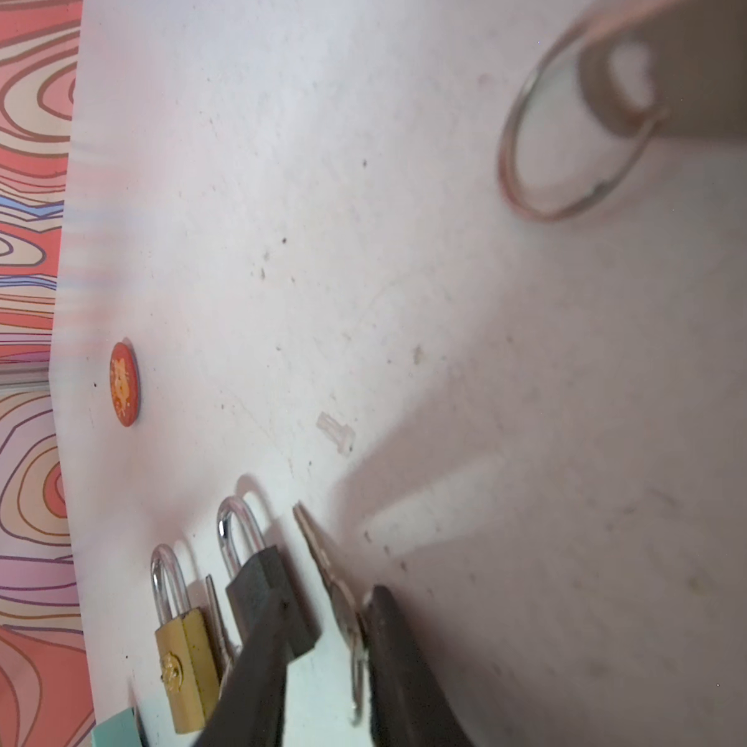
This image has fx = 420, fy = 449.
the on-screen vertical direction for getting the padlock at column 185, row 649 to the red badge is up
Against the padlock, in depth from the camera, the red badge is farther.
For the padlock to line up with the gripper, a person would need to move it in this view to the right.
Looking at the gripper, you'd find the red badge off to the left in this shot.
